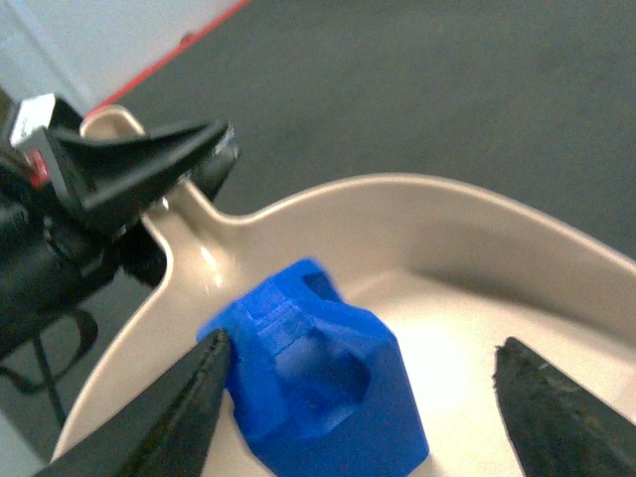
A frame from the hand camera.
Operator: how far apart the point at (335, 422) and the point at (304, 46)
Use centimetres. Leave out the unit.
Robot: 85.2
Operator: Quick one: the point at (409, 159) or the point at (335, 422), which is farther out from the camera?
Robot: point at (409, 159)
Operator: Measure how far the point at (576, 254) and the point at (28, 226) are from each other. Use centimetres. Leave out the unit.
Robot: 22.2
Operator: Looking at this photo, what's the depth of the point at (192, 379)? Use centimetres. Leave out the unit.
Robot: 7.9
